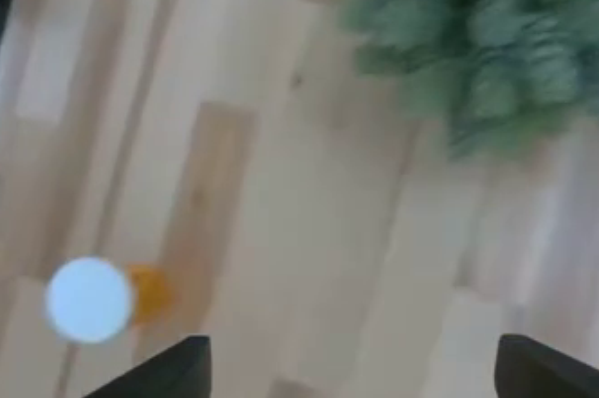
With the photo rotated by one half turn, is the plant to the left or right of the white cap located at [91, 290]? Return JSON.
Answer:
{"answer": "left"}
Cropping slivers off the image's upper edge, which object is lost sooner, the white cap located at [91, 290] or the plant? Return JSON.
Answer:
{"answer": "the plant"}
After a 90-degree clockwise rotation of the image, is the white cap located at [91, 290] positioned below or above the plant? Return JSON.
Answer:
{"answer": "above"}
If you slide a card upward over the picture from the bottom, which of the white cap located at [91, 290] or the plant disappears sooner? Return JSON.
Answer:
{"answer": "the white cap"}
